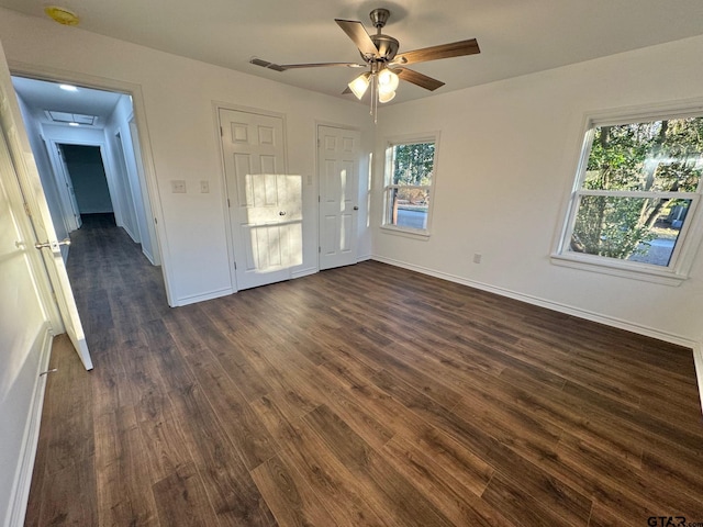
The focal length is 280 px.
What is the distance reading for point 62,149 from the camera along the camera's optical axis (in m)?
8.09

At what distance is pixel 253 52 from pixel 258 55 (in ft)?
0.21

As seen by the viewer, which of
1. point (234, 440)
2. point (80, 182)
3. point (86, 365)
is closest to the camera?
point (234, 440)

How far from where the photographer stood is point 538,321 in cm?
285

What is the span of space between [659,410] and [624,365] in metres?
0.49

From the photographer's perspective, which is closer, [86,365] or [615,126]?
[86,365]

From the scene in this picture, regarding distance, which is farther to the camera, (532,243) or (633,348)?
(532,243)

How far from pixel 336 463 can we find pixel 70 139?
384 inches

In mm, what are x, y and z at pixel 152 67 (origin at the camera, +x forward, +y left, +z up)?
(2492, 1746, 1717)

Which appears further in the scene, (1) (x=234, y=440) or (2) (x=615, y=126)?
(2) (x=615, y=126)

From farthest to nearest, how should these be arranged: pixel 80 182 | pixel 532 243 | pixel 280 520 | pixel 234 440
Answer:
1. pixel 80 182
2. pixel 532 243
3. pixel 234 440
4. pixel 280 520

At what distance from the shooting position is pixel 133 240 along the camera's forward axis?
19.5 ft

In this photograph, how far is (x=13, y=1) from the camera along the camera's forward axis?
181 cm

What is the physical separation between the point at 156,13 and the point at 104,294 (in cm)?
290

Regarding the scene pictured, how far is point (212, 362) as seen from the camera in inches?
83.4

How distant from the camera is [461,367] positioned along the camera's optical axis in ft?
6.99

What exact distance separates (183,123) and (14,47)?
1060 millimetres

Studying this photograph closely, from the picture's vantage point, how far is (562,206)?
286 centimetres

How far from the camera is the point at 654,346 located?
2.44m

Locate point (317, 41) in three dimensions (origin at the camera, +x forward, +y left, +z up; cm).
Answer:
(225, 26, 176)

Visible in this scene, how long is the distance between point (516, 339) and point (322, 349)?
1707 millimetres

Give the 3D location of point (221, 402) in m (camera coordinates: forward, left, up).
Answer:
(1.76, 0.80, -0.86)

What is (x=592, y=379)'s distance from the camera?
6.68ft
